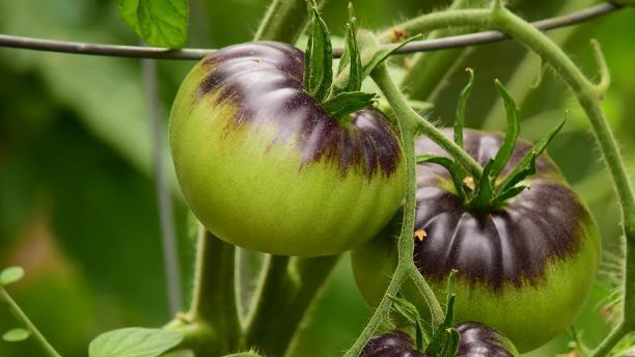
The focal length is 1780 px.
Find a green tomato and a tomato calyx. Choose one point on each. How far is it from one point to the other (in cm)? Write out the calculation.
Green tomato: at (495, 248), depth ≈ 58.4 cm
Tomato calyx: at (494, 168), depth ≈ 58.2 cm
Difference in the image plane ≈ 2.6 cm
Depth difference = 58.4 − 58.2 = 0.2 cm
Distance = √(difference in the image plane² + depth difference²) = √(2.6² + 0.2²) = 2.6 cm
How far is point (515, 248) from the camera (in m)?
0.585
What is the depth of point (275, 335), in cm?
67.8
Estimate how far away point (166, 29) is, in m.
0.610
